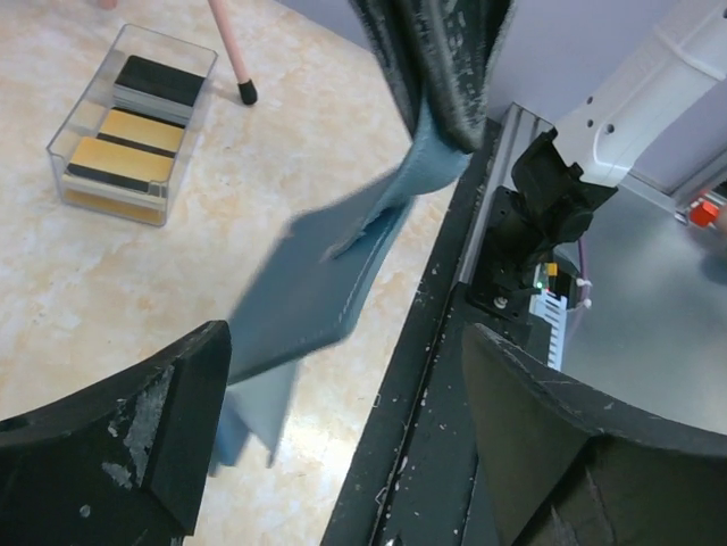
Distance (the surface at x=33, y=100, the surface at x=606, y=212) (centimeters) = 70.8
camera depth of the surface at x=49, y=370 (centimeters) = 34.4
farther from camera (the surface at x=596, y=311 vs the surface at x=33, y=100) = surface at x=596, y=311
farther one between the surface at x=476, y=493 and the surface at x=578, y=279 = surface at x=578, y=279
